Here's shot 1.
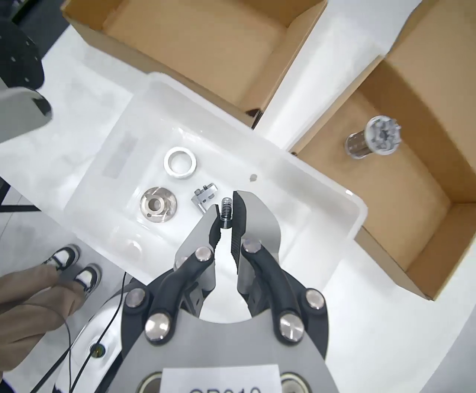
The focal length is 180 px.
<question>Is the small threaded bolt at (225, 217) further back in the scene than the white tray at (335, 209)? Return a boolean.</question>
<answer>false</answer>
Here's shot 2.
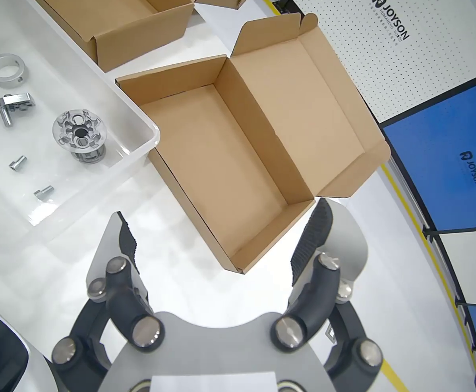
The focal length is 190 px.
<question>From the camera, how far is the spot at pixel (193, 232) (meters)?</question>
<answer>0.308</answer>
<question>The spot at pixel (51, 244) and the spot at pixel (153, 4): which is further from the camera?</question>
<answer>spot at pixel (153, 4)</answer>
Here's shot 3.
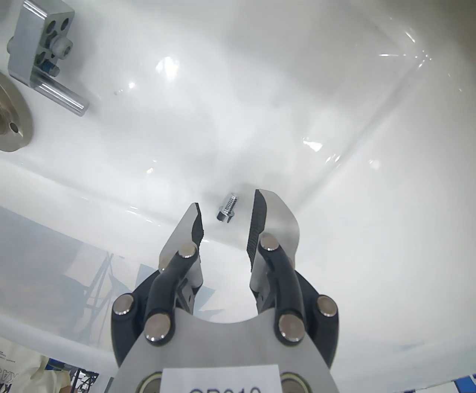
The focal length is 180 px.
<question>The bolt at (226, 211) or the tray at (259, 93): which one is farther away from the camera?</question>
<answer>bolt</answer>
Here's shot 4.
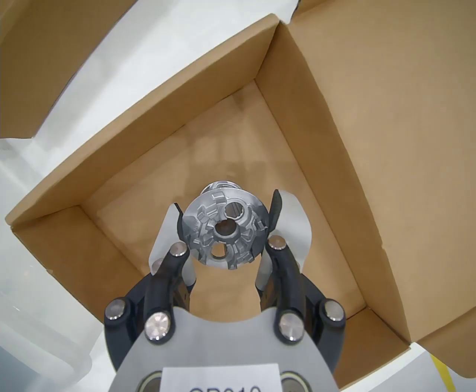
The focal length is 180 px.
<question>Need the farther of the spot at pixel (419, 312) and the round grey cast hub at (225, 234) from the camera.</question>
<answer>spot at pixel (419, 312)</answer>
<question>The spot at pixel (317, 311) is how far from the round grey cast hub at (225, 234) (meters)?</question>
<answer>0.061</answer>
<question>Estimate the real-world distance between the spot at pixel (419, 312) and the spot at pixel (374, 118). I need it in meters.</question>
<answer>0.173</answer>
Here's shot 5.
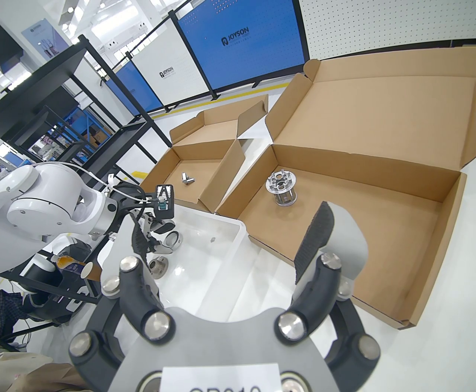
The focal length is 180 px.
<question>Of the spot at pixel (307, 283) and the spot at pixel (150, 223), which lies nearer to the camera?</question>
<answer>spot at pixel (307, 283)</answer>
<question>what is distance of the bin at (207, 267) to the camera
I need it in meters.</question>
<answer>0.365</answer>
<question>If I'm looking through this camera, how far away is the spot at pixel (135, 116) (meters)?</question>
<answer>3.405</answer>
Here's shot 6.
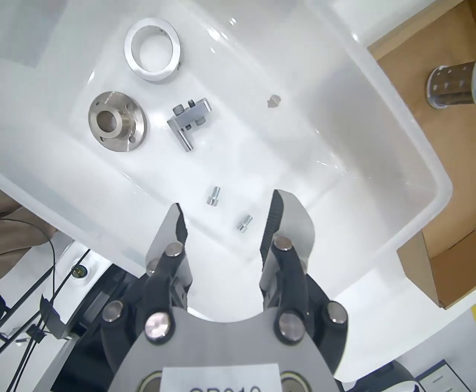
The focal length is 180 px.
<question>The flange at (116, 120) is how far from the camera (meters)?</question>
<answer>0.166</answer>
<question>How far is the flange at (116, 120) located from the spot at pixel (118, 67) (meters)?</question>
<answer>0.055</answer>
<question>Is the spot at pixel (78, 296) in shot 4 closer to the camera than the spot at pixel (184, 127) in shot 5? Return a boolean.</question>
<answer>true</answer>
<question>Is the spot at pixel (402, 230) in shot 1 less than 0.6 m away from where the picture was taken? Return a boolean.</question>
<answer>true</answer>
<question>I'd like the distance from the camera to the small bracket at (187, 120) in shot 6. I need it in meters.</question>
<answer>0.168</answer>
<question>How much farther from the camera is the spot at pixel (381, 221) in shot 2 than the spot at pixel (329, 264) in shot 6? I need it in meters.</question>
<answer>1.285</answer>
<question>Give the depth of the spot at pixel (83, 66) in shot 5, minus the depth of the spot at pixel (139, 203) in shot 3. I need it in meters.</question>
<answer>2.507</answer>
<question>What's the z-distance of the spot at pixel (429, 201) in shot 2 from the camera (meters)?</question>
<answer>1.794</answer>
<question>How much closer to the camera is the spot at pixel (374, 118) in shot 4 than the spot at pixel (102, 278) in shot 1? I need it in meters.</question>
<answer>0.652</answer>
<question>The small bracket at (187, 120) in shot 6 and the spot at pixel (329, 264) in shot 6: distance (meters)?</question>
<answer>0.184</answer>
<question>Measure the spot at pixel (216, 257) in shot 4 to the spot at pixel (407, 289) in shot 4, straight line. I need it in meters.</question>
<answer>0.156</answer>
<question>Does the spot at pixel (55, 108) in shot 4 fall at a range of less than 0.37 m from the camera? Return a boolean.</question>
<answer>true</answer>
